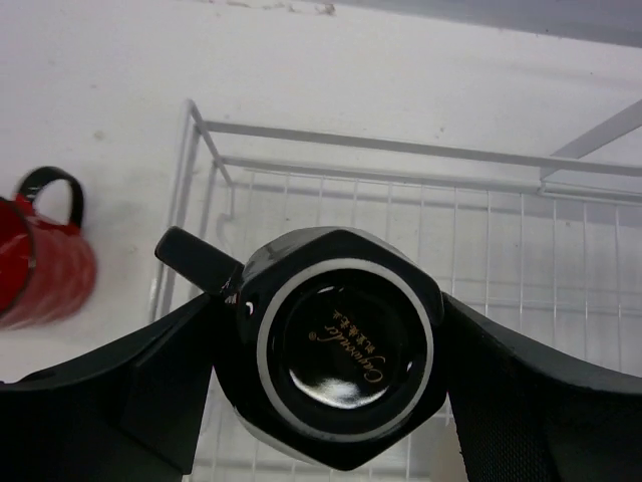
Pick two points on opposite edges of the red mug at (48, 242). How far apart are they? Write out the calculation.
Real size ≈ 10.5 cm
Opposite edges: (48, 167), (48, 321)
Size in pixels = 321 - 167 = 154 px
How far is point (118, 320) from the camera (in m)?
0.302
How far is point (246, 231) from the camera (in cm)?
32.1
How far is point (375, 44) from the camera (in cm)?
35.7
